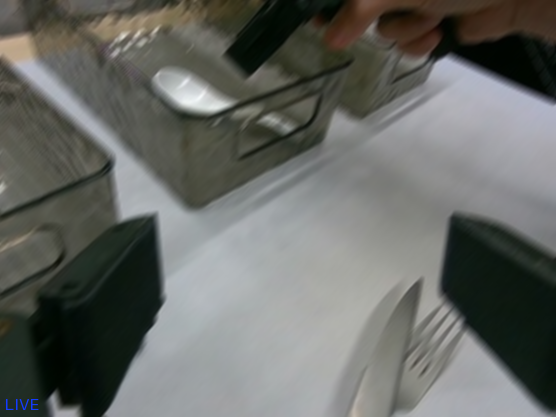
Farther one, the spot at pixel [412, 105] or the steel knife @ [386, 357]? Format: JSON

{"estimate": "spot at pixel [412, 105]"}

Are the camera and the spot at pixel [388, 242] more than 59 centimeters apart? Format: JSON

{"estimate": false}

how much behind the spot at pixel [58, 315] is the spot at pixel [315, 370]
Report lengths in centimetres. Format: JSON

{"estimate_cm": 14.1}

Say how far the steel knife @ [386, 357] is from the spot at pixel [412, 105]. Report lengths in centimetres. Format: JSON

{"estimate_cm": 30.3}

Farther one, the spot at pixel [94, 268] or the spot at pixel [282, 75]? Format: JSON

{"estimate": "spot at pixel [282, 75]"}

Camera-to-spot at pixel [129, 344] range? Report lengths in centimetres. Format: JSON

{"estimate_cm": 7.8}

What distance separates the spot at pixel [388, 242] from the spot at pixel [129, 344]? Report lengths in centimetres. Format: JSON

{"estimate_cm": 22.5}

